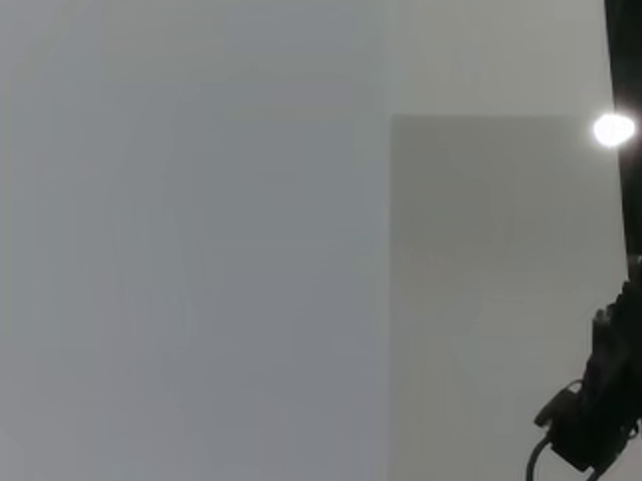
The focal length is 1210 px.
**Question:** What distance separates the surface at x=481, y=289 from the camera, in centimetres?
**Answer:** Approximately 203.4 cm

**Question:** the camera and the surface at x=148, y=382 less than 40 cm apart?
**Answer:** No

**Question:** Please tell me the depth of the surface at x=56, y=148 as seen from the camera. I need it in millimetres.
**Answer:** Approximately 939 mm

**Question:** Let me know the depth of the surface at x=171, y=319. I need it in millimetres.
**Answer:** Approximately 883 mm

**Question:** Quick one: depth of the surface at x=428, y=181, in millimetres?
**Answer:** Approximately 2123 mm

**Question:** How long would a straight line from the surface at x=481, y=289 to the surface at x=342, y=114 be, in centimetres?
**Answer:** Approximately 112.1 cm

